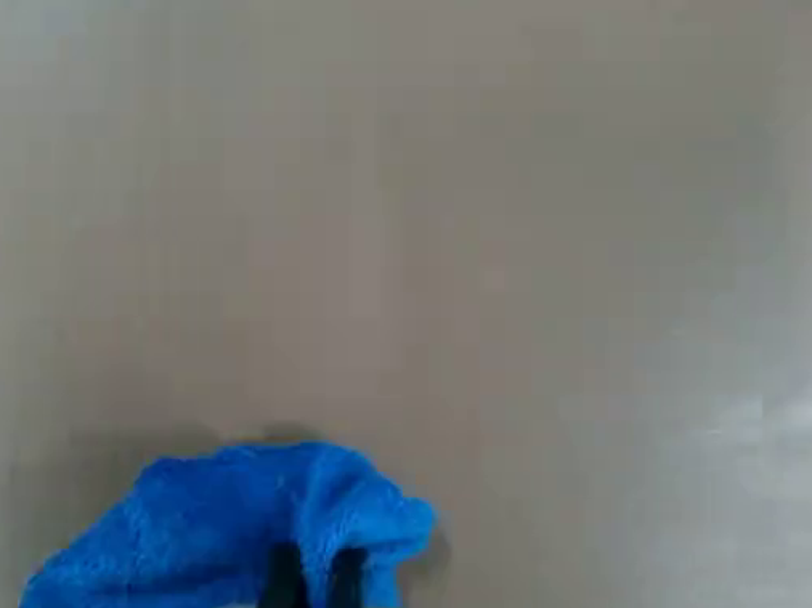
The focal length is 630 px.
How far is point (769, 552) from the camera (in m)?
0.184
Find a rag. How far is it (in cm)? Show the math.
Position in the image: (223, 528)
Endpoints: (37, 572), (433, 513)
Size in pixels = sqrt((433 - 37)^2 + (572 - 513)^2) = 400 px
Real size ≈ 9.6 cm
Distance from the camera = focal length * real size / size in pixels = 630 * 9.6 / 400 = 15.1 cm
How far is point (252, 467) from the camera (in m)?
0.155
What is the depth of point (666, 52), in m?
0.173
